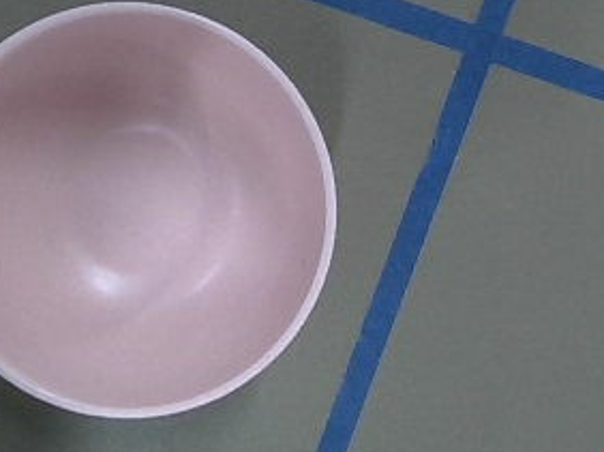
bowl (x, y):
(x=127, y=206)
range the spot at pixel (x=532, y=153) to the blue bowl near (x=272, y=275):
Not in view.
